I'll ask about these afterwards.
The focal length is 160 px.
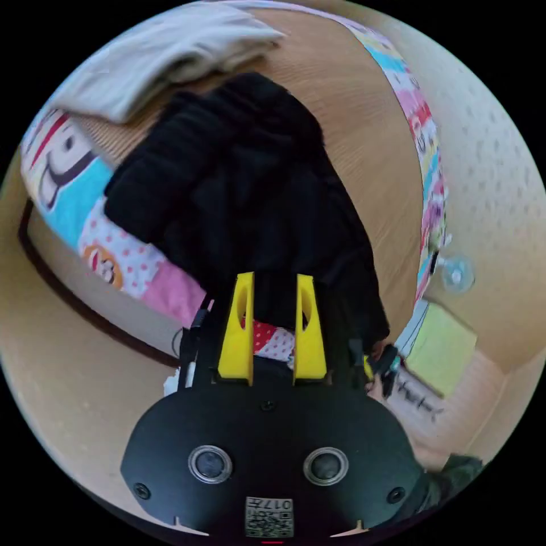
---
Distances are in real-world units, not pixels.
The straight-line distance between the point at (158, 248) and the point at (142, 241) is 0.03m.
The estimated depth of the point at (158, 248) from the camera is 0.22m.
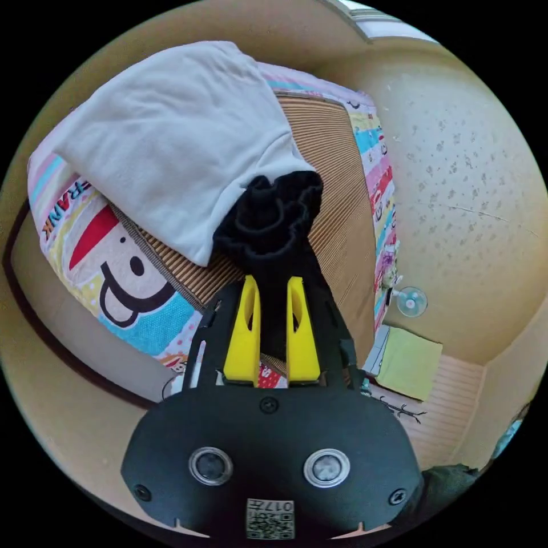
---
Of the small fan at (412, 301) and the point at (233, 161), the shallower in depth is the point at (233, 161).
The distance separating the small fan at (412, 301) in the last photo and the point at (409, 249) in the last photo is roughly 0.56m.
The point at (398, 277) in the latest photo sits 1.20m from the camera.
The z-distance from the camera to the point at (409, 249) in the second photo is 1.29m.
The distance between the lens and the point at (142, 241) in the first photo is 0.20m.
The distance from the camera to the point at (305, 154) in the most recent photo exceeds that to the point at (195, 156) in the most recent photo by 0.17m.
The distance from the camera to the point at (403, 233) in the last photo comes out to 1.22m.
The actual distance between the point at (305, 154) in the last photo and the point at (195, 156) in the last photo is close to 0.29m.
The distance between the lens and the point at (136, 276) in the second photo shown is 0.18m.
